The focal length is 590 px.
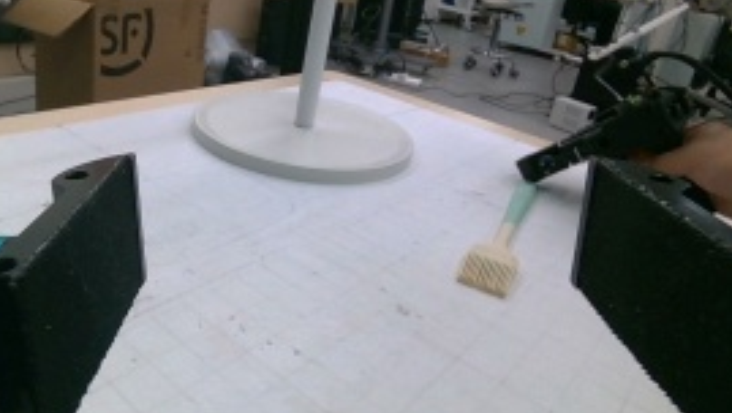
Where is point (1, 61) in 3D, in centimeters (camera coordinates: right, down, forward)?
(-161.5, -64.1, 241.0)

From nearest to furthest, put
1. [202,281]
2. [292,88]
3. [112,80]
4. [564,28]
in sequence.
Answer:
[202,281]
[292,88]
[112,80]
[564,28]

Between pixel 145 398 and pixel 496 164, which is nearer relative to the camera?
pixel 145 398

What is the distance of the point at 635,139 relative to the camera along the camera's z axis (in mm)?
491

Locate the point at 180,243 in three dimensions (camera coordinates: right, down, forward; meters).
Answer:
(-0.113, 0.022, 0.354)

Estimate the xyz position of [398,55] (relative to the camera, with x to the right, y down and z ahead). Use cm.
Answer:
(20.4, -98.1, 380.6)

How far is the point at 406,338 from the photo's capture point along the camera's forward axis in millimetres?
316

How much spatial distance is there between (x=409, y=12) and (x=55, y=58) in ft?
8.816

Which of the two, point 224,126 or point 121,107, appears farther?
point 121,107

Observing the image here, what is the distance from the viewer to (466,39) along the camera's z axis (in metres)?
4.867

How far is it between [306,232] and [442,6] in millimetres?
4899

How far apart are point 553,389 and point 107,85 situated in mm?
1740

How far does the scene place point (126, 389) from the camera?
245mm

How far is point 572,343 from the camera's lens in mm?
341

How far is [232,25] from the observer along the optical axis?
3.367 m

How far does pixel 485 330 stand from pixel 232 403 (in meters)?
0.148

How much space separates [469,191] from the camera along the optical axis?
0.512 m

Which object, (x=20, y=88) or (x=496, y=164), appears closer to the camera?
(x=496, y=164)

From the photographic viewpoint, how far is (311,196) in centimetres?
44.4

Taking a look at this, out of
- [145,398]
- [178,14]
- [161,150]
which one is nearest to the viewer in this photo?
[145,398]

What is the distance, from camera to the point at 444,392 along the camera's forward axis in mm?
285

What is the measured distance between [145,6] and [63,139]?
1.496m

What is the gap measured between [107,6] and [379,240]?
157.0 centimetres
